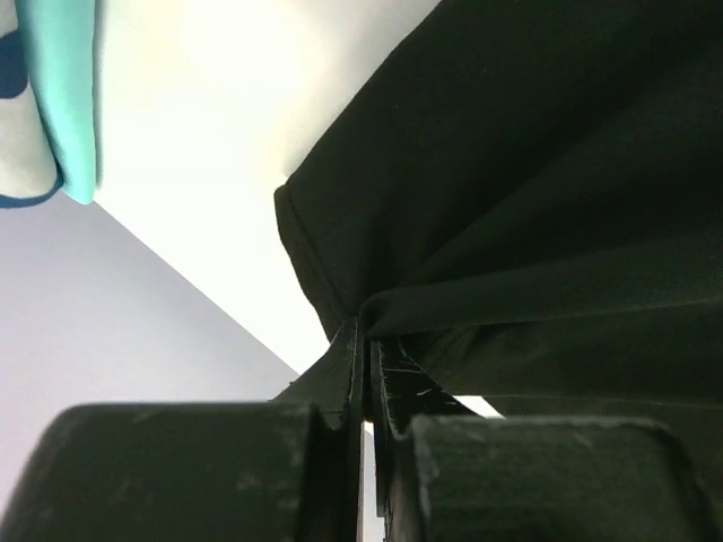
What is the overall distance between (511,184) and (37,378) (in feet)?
1.044

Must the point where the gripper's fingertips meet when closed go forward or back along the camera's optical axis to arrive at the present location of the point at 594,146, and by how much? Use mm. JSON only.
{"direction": "back", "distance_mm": 35}

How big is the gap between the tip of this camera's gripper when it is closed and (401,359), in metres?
0.046

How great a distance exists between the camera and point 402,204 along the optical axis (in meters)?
0.153

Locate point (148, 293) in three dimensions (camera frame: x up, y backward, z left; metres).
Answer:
(-0.016, -0.326, 0.162)

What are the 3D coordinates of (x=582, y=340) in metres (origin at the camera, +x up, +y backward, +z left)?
(-0.025, -0.157, -0.077)

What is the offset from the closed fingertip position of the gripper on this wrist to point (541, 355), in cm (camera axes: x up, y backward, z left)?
(-1.3, -1.8, -6.5)

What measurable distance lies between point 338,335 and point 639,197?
0.090 metres

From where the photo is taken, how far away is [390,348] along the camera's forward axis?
0.113 m

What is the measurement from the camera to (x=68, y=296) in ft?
1.016

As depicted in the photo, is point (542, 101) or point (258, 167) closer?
point (542, 101)

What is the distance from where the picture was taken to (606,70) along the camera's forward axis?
103 mm

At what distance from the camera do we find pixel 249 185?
193 millimetres

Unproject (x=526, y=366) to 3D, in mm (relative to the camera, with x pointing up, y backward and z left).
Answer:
(-37, -172, -62)

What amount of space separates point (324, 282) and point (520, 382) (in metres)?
0.089

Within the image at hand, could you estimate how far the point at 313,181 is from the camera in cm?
16.7

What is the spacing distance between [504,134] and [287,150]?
8.0 cm

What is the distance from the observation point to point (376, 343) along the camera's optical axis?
11.6cm

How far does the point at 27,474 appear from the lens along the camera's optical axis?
0.105ft

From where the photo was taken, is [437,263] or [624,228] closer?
[624,228]

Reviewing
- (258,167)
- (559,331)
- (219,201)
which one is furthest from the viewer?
(219,201)

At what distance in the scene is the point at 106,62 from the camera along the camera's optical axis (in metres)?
0.182

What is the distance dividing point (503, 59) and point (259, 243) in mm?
147

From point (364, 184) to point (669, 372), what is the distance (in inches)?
4.72

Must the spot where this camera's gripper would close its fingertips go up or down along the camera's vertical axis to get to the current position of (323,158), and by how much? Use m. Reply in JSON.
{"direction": "up", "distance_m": 0.060}

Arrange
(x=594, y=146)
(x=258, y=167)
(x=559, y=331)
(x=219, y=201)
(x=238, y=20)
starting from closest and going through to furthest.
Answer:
1. (x=594, y=146)
2. (x=238, y=20)
3. (x=559, y=331)
4. (x=258, y=167)
5. (x=219, y=201)

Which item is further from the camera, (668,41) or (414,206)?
(414,206)
